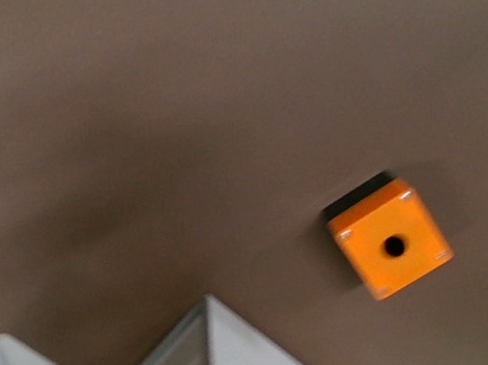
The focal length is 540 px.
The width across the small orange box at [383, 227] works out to seventy-seven millimetres.
